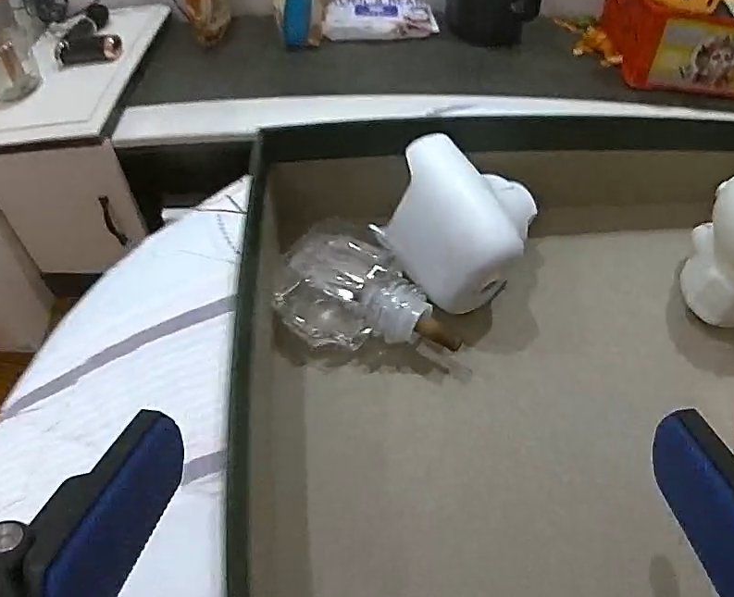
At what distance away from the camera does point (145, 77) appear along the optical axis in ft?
2.842

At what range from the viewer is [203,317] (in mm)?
234

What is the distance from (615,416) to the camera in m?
0.200

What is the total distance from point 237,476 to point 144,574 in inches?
2.79

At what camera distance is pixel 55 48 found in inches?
32.58

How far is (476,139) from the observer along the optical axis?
0.223 metres

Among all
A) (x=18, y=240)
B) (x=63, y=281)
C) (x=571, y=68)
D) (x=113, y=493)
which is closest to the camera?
(x=113, y=493)

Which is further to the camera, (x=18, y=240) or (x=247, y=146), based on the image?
(x=18, y=240)

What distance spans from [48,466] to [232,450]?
0.345 ft

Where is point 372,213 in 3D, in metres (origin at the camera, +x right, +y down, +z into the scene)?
(0.002, -0.036, 0.242)

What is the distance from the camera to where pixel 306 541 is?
18.0 cm

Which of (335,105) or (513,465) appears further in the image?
(335,105)

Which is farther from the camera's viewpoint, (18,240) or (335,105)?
(18,240)

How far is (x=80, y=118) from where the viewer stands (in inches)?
30.08

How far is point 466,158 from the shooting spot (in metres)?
0.208

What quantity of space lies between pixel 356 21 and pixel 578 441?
34.37 inches

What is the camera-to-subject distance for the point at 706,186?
0.241 m

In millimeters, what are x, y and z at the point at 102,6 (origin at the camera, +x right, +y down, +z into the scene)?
(-516, -536, 898)

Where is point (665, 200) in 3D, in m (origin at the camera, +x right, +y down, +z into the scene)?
(0.143, -0.046, 0.246)

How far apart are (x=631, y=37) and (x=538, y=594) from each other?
907 mm

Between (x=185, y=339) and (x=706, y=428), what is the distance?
0.193 meters

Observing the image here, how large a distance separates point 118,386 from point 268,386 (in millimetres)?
68

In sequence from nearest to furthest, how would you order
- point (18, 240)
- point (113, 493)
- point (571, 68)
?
point (113, 493)
point (571, 68)
point (18, 240)
